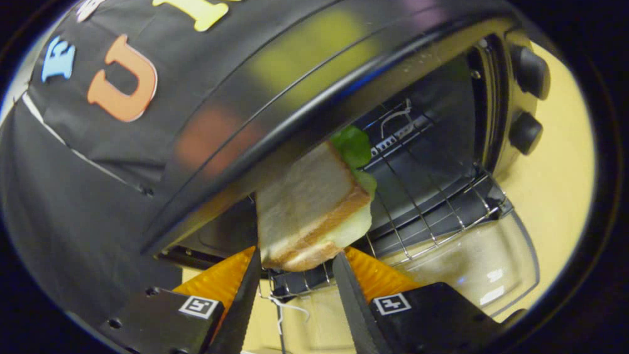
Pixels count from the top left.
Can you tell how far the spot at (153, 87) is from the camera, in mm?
410 millimetres
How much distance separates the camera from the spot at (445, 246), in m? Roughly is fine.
0.15 metres
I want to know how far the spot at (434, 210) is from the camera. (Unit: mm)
154 millimetres
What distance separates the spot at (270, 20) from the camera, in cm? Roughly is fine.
36 centimetres
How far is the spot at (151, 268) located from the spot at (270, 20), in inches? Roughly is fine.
42 inches
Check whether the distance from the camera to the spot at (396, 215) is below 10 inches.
yes
